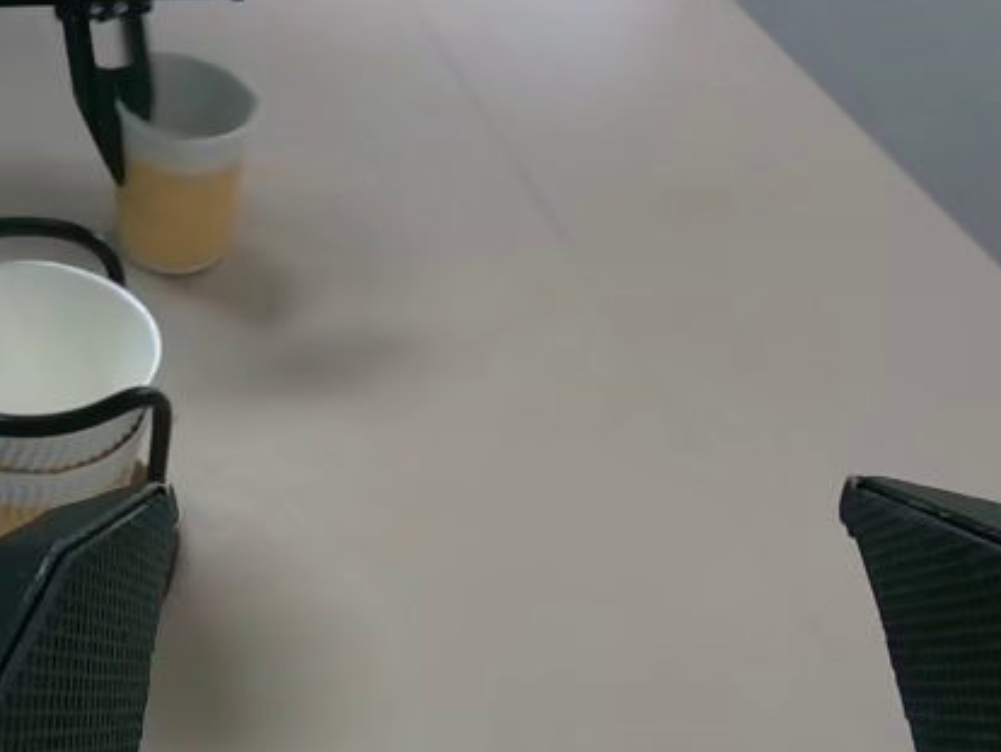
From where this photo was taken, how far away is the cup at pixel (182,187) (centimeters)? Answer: 42.9
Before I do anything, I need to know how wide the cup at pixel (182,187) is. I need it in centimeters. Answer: 5.1
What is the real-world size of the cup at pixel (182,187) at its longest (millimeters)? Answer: 101
